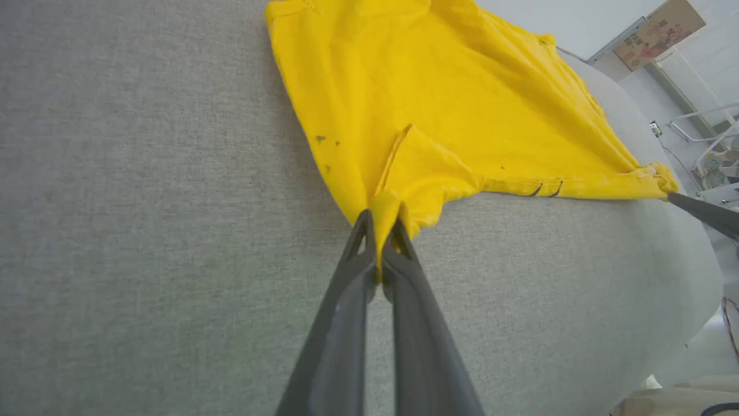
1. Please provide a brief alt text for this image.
Gripper pinching yellow fabric on grey surface
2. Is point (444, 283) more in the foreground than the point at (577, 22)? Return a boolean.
True
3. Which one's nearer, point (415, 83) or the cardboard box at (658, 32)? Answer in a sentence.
In this photo, of point (415, 83) and the cardboard box at (658, 32), the one closer to the camera is point (415, 83).
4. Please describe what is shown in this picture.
A gripper holds the edge of a yellow piece of fabric over a grey surface, while another dark gripper tip touches the fabric at the right.
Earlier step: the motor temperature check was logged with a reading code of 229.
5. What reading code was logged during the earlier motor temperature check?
The logged reading code was 229.
